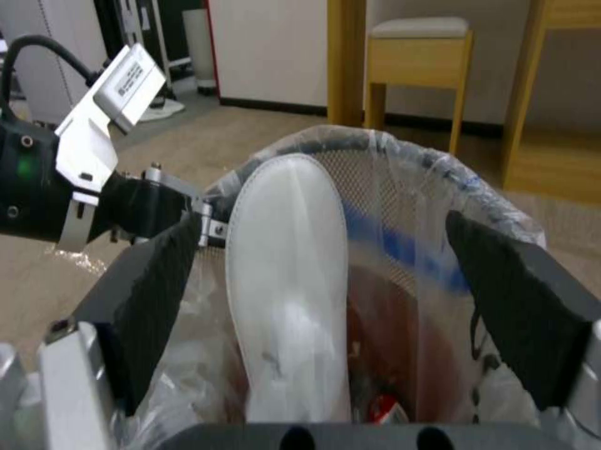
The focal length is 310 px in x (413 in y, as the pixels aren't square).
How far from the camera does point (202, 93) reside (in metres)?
2.59

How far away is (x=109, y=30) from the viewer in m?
2.22

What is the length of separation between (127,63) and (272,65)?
72.59 inches

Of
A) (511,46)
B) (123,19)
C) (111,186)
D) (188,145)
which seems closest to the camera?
(111,186)

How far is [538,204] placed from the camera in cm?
92.7

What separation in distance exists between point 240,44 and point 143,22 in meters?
0.79

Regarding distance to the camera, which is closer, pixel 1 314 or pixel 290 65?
pixel 1 314

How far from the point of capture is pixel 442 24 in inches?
39.01

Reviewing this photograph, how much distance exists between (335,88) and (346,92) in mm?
103

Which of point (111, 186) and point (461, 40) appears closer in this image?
point (111, 186)

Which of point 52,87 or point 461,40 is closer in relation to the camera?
point 461,40

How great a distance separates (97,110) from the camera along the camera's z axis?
0.607 feet

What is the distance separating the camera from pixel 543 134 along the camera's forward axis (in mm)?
1158

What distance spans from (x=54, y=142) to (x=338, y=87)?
1234mm

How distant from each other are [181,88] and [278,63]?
1.22 m

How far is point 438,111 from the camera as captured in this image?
1.48m

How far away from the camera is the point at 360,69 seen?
4.891ft

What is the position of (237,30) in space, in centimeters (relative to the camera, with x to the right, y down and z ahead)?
(-40.7, -94.1, 194.6)

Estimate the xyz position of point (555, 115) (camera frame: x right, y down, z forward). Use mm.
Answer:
(1043, -338, 1242)

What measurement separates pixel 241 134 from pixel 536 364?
169.8cm

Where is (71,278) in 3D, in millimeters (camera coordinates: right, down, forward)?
(-666, 115, 877)

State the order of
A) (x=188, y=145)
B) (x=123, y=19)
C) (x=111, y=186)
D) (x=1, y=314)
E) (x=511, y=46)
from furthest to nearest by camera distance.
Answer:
(x=123, y=19)
(x=188, y=145)
(x=511, y=46)
(x=1, y=314)
(x=111, y=186)

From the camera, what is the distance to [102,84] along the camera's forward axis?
185 mm
